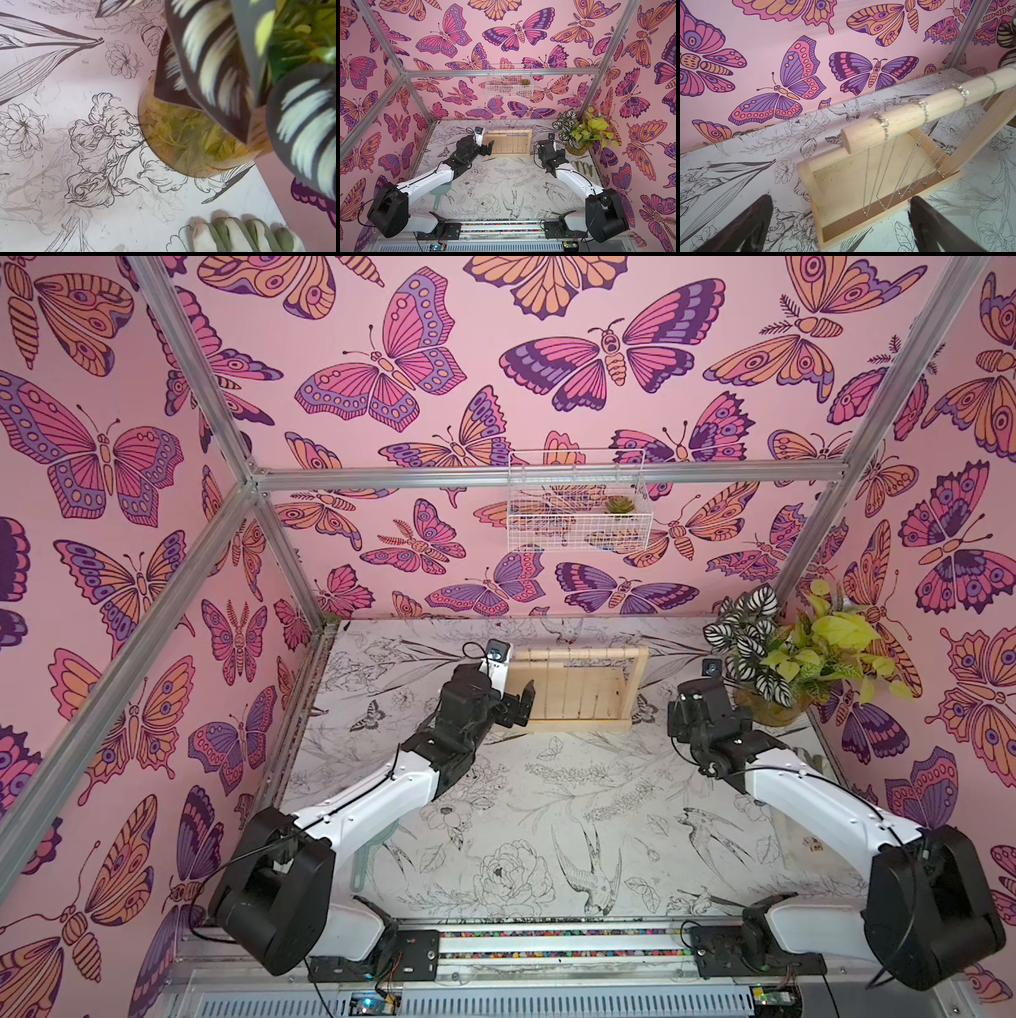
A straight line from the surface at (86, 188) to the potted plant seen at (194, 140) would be 127 millimetres long.
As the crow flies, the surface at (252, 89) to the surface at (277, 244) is 265 millimetres.
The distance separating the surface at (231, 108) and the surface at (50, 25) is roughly 320 millimetres.
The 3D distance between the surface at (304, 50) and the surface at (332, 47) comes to 10 millimetres.
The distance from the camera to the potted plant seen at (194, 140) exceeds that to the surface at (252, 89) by 187 millimetres.
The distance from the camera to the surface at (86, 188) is 242 millimetres.
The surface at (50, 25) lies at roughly 321 millimetres from the camera.
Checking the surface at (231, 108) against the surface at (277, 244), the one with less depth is the surface at (231, 108).
